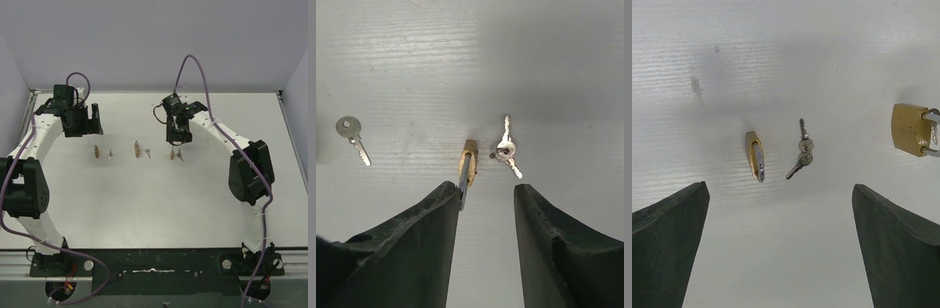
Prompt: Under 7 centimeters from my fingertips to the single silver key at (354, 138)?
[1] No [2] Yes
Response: 1

